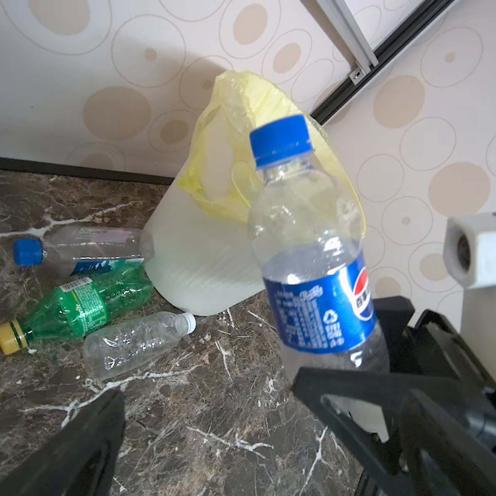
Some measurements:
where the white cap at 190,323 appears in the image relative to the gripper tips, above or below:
above
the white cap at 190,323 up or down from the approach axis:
down
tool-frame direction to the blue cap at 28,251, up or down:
down
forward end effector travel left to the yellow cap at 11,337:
159 millimeters
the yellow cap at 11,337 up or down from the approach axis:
down
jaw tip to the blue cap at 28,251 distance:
359 millimeters
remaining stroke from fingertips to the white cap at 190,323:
286 millimeters
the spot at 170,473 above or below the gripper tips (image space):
below
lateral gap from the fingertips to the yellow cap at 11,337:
256 millimeters to the left
